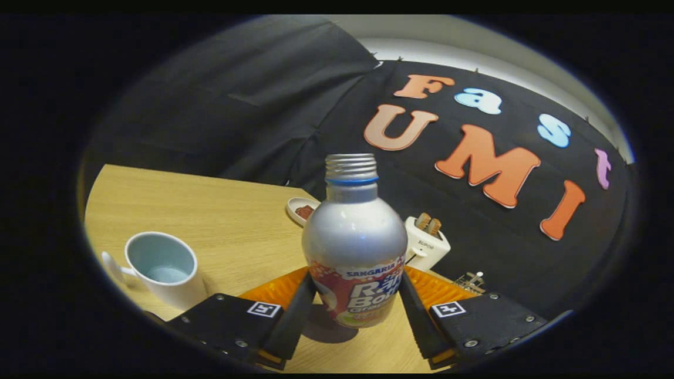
Question: Relative to the camera, is the silver bottle at (354,241) nearer than the white toaster at (425,241)?
[A] Yes [B] No
Answer: A

Question: Would you say the spot at pixel (462,312) sits under 0.023 meters away from the camera?
[A] No [B] Yes
Answer: A

Question: the depth at the spot at pixel (355,190)?
[A] 0.10 meters [B] 0.16 meters
Answer: A

Question: Estimate the camera's range to the spot at pixel (262,308).
[A] 0.11 meters [B] 0.18 meters [C] 0.07 meters
Answer: C

Question: For this image, determine the depth of the spot at pixel (440,252).
[A] 0.19 meters [B] 0.26 meters [C] 0.52 meters [D] 0.37 meters
Answer: D

Question: If I'm looking through this camera, how far away is the spot at pixel (425,327)?
[A] 0.20 meters [B] 0.06 meters [C] 0.37 meters [D] 0.11 meters
Answer: B

